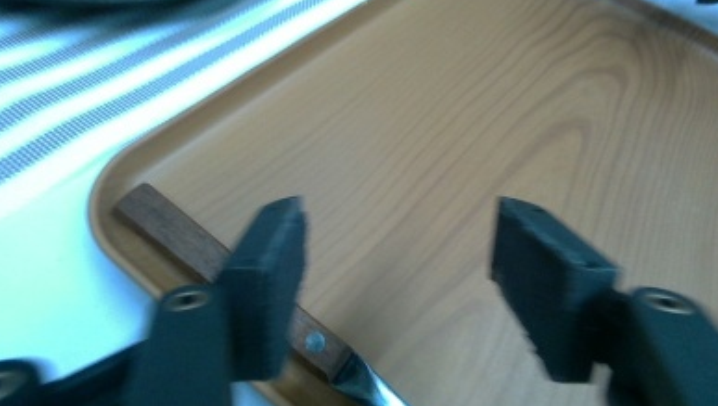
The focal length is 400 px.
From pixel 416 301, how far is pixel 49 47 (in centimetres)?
21.1

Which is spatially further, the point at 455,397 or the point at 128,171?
the point at 128,171

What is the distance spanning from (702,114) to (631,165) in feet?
0.295

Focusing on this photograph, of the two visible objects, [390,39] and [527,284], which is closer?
[527,284]

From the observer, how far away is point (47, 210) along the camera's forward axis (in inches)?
5.93

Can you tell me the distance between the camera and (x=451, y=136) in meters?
0.204

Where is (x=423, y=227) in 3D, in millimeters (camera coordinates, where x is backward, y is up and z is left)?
(-171, -10, -28)

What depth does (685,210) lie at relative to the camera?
0.666 ft

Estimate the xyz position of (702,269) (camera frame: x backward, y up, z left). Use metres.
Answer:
(-0.183, -0.031, -0.159)

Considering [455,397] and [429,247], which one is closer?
[455,397]

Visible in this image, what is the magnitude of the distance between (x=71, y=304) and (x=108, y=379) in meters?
0.092

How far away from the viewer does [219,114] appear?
0.183m

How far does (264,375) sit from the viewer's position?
2.88 inches

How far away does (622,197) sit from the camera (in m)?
0.200

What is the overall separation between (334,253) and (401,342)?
0.042 meters

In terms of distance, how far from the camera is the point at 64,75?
0.188 meters

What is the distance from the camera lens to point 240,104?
0.190m

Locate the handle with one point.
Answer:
(214, 260)
